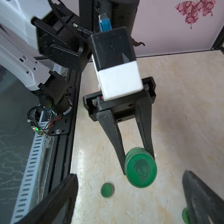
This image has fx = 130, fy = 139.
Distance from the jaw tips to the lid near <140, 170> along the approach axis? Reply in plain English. Still 2.6 cm.
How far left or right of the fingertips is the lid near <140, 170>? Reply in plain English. Should be 1.0 cm right.
